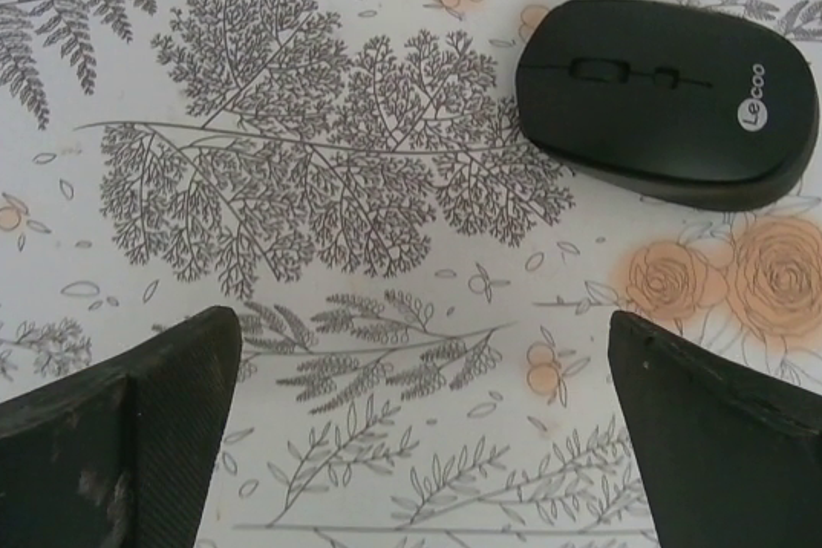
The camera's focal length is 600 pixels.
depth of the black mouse 7 in
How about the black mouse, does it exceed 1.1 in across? yep
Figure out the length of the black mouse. 4 in
